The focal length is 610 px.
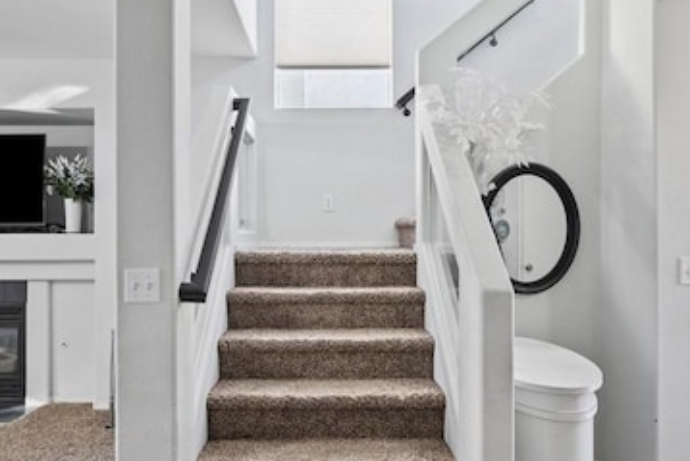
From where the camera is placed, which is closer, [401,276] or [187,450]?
[187,450]

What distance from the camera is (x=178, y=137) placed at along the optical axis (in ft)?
6.87

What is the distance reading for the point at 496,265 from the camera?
2.15 metres

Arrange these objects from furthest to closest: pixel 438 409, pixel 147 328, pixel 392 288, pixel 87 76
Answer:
pixel 87 76 > pixel 392 288 > pixel 438 409 > pixel 147 328

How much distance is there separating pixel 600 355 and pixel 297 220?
7.20 ft

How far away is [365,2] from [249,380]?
2.92 m

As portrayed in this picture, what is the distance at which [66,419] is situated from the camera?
4.11m

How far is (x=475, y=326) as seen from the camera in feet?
6.91

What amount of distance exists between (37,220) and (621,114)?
4005 mm

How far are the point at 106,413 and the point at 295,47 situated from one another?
2921 millimetres

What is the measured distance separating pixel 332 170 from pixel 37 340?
8.26 ft

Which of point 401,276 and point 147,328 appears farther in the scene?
point 401,276

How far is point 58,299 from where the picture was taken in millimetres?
4489

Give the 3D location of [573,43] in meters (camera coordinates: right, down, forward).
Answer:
(1.31, -1.07, 3.54)

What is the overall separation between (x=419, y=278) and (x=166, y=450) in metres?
1.63

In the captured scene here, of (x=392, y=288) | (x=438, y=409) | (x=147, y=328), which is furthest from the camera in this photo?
(x=392, y=288)

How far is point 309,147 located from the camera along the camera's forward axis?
4.47 m

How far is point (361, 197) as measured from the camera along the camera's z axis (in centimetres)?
447

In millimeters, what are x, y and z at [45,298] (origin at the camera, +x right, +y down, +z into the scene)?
(-2223, 501, 4452)

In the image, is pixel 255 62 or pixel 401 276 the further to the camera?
pixel 255 62

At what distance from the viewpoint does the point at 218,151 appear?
2.86m

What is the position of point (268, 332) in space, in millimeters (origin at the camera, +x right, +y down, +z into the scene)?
(-374, 499, 2959)

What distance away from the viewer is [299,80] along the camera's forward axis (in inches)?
177
